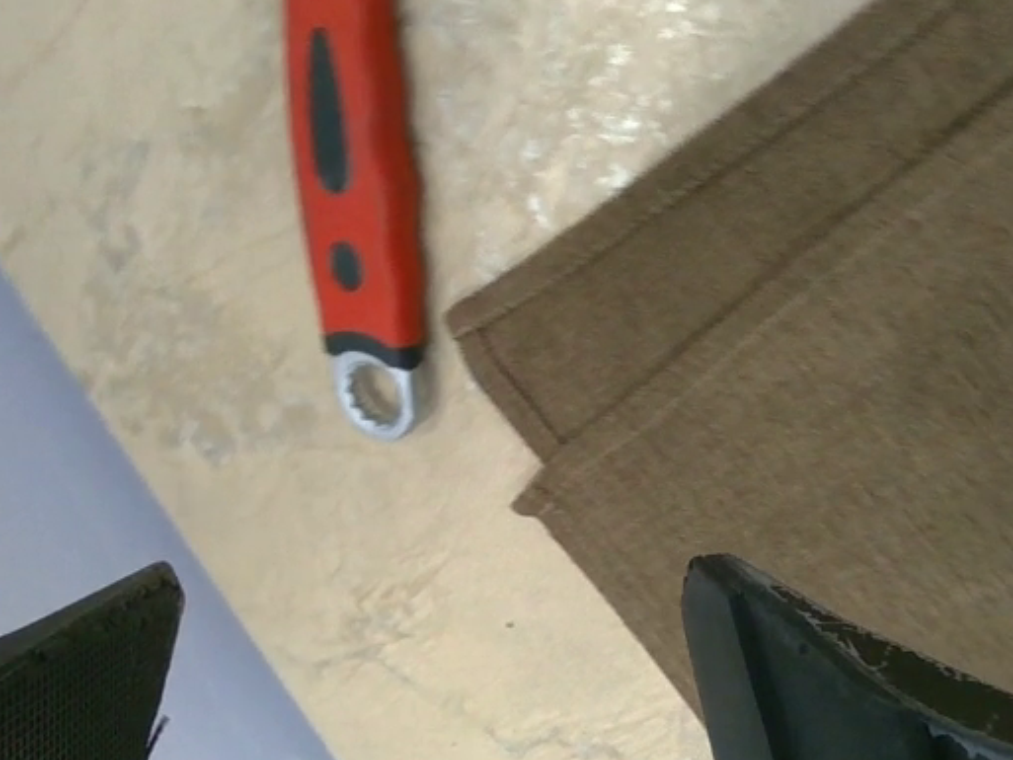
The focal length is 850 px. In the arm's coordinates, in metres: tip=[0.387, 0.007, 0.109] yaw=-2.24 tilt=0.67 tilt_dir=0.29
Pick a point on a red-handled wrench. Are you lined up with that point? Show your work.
Red-handled wrench: at (350, 129)
Where the gripper would land, going straight down: (653, 396)
Gap right in the image ~ -0.082 m
Gap up in the image ~ 0.062 m
Image right, in the arm's axes = (cos(yaw), sin(yaw)) = (cos(-2.24), sin(-2.24)) = (-0.620, -0.784)
Image up, in the arm's axes = (-sin(yaw), cos(yaw)) = (0.784, -0.620)
Move = gap right * image right + gap up * image up = -0.082 * (-0.620, -0.784) + 0.062 * (0.784, -0.620) = (0.099, 0.026) m
New position = tip + move = (0.387, 0.007) + (0.099, 0.026) = (0.486, 0.033) m
Length of the move = sqrt(0.099**2 + 0.026**2) = 0.102 m
Lined up (within 0.02 m)? 0.102 >= 0.02, so no
